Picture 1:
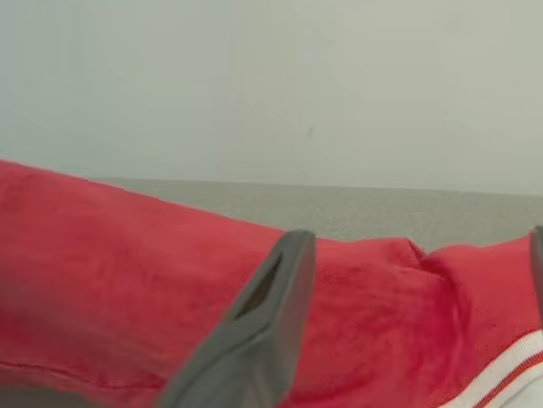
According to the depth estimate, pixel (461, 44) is 23 inches from the camera.
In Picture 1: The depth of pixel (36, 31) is 29 inches.
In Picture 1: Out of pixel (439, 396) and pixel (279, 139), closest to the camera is pixel (439, 396).
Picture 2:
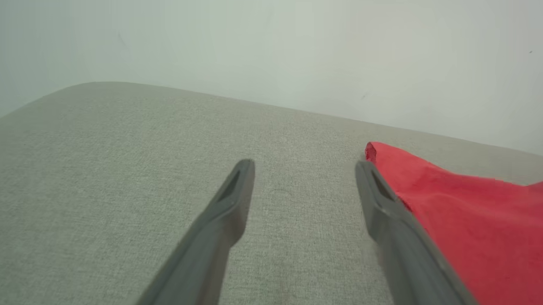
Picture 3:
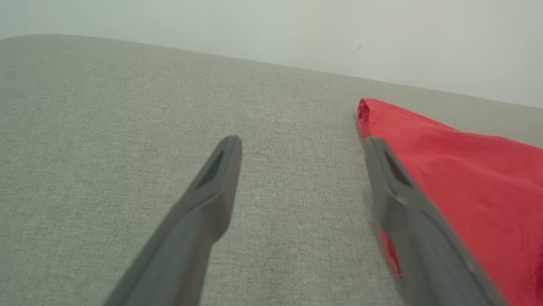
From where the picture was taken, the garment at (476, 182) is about 10 inches away.
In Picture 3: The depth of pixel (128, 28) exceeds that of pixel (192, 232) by 20 inches.
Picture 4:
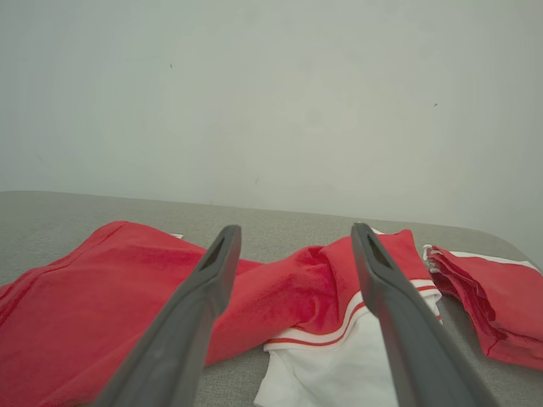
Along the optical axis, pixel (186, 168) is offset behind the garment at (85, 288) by 17 inches.
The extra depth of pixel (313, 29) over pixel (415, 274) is 14 inches.
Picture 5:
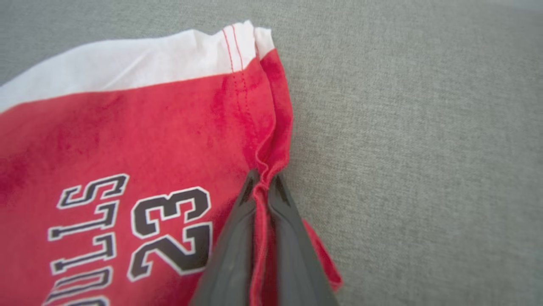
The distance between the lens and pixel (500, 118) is 4 inches.
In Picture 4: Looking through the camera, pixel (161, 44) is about 24 inches away.
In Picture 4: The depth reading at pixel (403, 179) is 24 inches.
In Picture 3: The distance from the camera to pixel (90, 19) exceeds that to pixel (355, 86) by 6 inches.
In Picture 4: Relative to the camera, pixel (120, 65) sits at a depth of 26 inches.
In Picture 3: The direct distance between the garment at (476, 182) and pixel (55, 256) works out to 12 inches.
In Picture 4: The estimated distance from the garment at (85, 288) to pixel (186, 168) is 18 inches.
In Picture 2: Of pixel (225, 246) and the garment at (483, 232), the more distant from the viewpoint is the garment at (483, 232).
